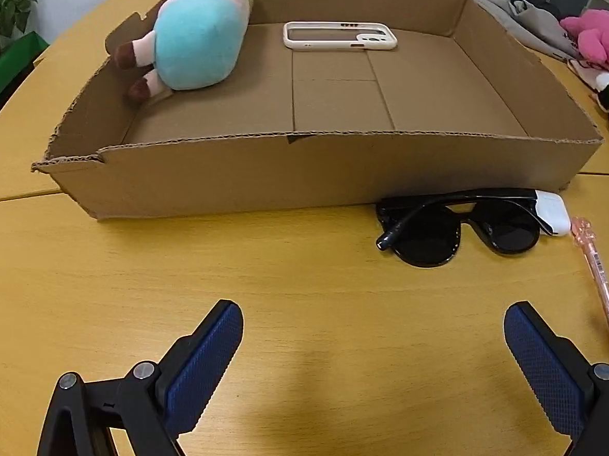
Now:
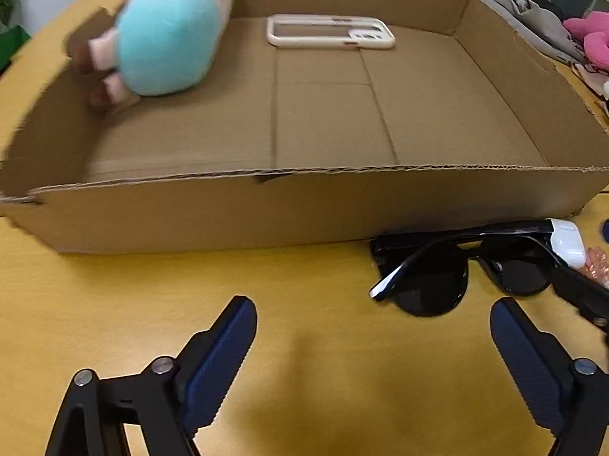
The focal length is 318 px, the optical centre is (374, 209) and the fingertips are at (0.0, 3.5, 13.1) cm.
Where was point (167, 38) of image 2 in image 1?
[199, 39]
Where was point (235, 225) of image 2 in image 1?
[262, 188]
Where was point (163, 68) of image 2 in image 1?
[195, 65]
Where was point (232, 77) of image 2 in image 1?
[254, 75]
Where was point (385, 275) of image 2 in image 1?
[388, 229]
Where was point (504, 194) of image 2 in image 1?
[492, 164]
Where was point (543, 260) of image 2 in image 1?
[530, 226]
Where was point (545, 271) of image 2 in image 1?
[530, 234]
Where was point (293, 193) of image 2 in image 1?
[310, 159]
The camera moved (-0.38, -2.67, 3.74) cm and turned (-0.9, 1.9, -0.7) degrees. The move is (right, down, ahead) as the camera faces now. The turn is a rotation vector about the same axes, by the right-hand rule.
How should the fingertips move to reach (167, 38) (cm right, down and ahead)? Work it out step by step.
Match in image 1: (199, 39)
Lens distortion: too large to triangulate
Depth ≈ 17.0 cm
Right of the camera ≈ -15.1 cm
Down from the camera ≈ -12.4 cm
Offset = (right, down, depth) - fingertips = (-15.1, -12.4, 17.0) - (0.0, 3.5, 13.1) = (-15.1, -15.9, 3.9) cm
Is that point where the fingertips would close? no
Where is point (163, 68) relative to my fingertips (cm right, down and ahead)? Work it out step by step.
Match in image 1: (195, 65)
Lens distortion: too large to triangulate
Depth ≈ 18.5 cm
Right of the camera ≈ -16.1 cm
Down from the camera ≈ -10.7 cm
Offset = (right, down, depth) - fingertips = (-16.1, -10.7, 18.5) - (0.0, 3.5, 13.1) = (-16.1, -14.2, 5.4) cm
Is that point where the fingertips would close? no
